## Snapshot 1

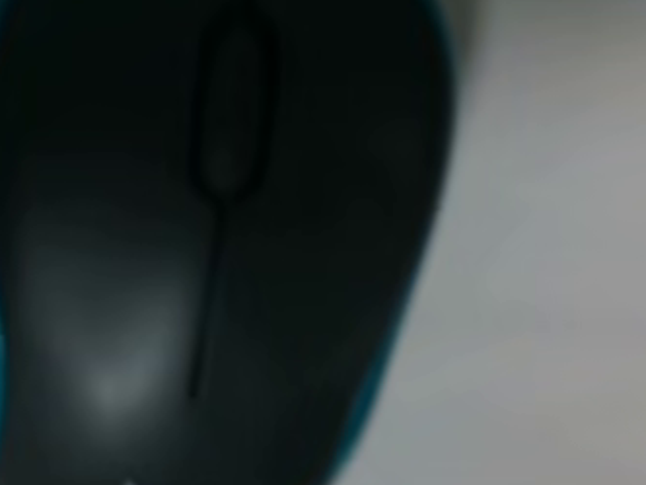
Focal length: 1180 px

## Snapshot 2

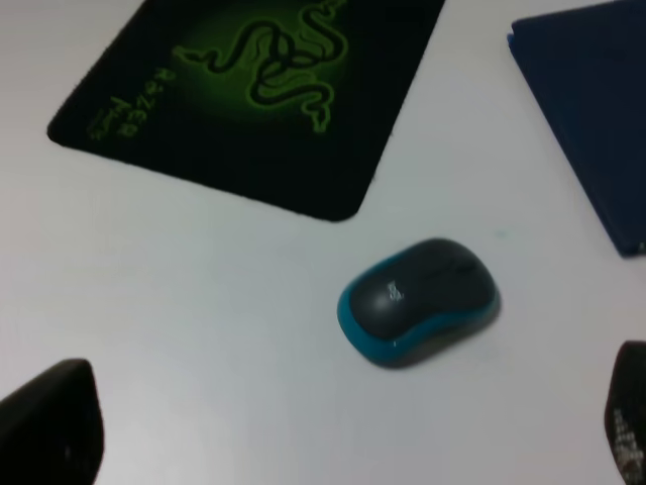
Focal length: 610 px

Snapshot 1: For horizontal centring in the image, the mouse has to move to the right.
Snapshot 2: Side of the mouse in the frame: right.
